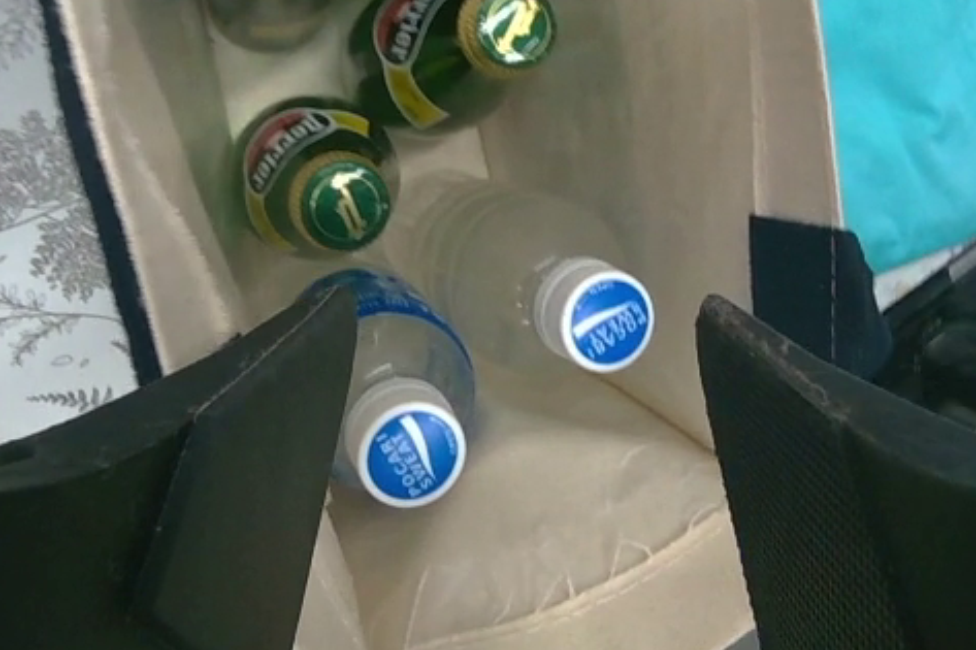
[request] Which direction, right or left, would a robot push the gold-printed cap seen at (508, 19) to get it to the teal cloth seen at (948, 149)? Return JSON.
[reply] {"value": "right"}
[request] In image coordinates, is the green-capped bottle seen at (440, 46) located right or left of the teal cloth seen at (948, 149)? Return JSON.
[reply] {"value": "left"}
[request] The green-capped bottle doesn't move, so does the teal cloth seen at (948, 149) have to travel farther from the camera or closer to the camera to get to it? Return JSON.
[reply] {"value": "closer"}
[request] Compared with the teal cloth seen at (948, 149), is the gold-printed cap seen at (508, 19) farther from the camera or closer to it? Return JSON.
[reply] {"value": "closer"}
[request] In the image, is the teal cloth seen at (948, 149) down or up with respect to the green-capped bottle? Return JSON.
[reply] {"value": "down"}
